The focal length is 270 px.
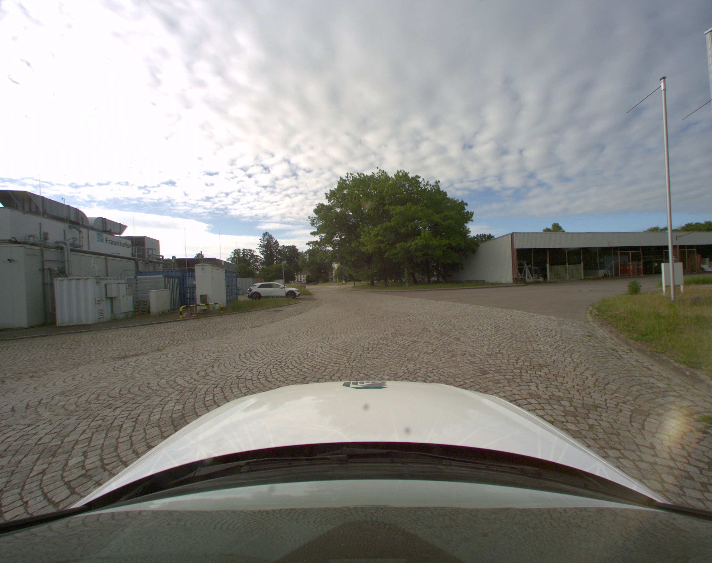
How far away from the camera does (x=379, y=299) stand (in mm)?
18632

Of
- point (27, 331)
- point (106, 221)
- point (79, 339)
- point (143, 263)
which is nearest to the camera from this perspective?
point (79, 339)

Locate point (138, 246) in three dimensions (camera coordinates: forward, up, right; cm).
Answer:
(2051, 250, -1714)

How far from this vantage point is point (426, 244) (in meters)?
28.3

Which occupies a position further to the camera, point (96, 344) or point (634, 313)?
point (96, 344)

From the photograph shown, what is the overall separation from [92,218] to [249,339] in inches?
667

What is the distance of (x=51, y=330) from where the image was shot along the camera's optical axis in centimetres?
1066

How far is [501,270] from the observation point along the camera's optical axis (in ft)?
102

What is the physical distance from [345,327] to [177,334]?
6.23m

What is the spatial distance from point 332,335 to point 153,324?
31.8 feet

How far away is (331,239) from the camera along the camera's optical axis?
1446 inches

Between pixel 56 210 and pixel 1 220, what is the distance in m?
2.68

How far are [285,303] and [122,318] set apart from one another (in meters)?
8.46

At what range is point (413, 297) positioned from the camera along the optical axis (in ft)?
60.7

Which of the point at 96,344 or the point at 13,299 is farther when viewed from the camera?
the point at 13,299

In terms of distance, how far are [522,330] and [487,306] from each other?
4972mm

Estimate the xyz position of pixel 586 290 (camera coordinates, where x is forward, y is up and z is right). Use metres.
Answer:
(17.05, -0.66, 14.41)

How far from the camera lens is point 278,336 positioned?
7532mm

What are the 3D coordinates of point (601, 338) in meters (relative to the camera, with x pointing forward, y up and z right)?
(5.93, -1.28, 5.35)

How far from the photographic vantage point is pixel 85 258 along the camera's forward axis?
14423mm

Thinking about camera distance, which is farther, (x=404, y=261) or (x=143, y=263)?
(x=404, y=261)

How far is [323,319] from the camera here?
1042cm

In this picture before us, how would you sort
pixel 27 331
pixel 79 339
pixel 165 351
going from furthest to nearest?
pixel 27 331 → pixel 79 339 → pixel 165 351
